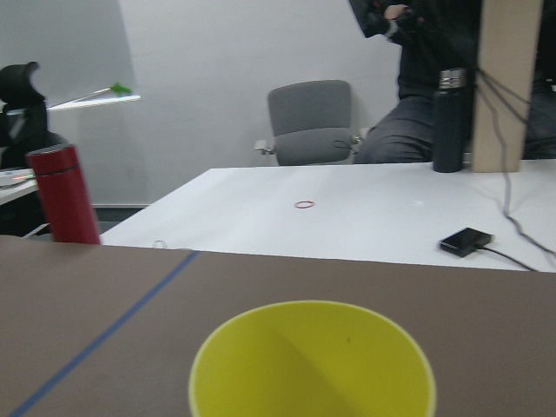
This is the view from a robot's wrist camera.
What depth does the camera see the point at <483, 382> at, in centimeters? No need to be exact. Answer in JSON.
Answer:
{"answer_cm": 27}
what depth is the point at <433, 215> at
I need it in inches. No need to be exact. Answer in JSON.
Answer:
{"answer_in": 28}
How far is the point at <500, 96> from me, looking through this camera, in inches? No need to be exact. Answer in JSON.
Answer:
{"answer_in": 32}
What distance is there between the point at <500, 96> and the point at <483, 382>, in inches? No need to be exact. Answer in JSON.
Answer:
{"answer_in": 28}
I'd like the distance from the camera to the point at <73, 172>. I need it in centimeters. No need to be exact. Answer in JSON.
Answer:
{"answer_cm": 56}
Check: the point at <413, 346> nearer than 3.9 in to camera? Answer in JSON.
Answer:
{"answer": false}
